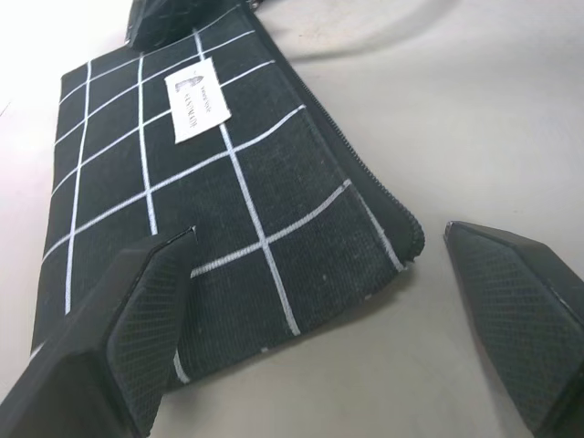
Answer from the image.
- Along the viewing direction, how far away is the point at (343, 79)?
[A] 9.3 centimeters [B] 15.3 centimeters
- B
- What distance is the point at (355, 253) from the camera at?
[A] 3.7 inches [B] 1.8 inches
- A
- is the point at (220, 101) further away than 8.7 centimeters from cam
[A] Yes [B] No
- A
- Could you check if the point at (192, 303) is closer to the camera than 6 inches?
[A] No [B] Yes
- B
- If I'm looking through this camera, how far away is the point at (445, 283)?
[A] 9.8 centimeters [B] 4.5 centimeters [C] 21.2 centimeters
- A
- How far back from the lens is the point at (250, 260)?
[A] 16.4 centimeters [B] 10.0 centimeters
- B
